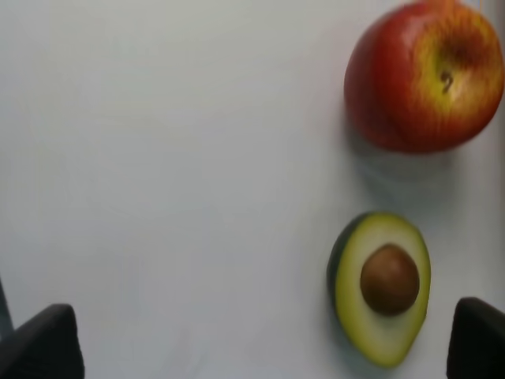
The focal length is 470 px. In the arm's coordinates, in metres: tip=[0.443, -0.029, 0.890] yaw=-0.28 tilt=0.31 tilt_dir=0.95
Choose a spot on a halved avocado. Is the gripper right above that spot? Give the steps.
Halved avocado: at (382, 288)
Where the gripper would land: (229, 215)
Error right in the picture ≈ 0.072 m
Error up in the picture ≈ -0.030 m
Picture right, in the arm's axes = (cos(yaw), sin(yaw)) = (cos(-0.28), sin(-0.28)) = (0.961, -0.276)
Picture up, in the arm's axes = (-sin(yaw), cos(yaw)) = (0.276, 0.961)
Move = error right * picture right + error up * picture up = 0.072 * (0.961, -0.276) + (-0.030) * (0.276, 0.961) = (0.061, -0.049) m
New position = tip + move = (0.443, -0.029) + (0.061, -0.049) = (0.504, -0.078) m
Length of the move = sqrt(0.061^2 + (-0.049)^2) = 0.078 m
Lined up (within 0.02 m)? 0.078 >= 0.02, so no
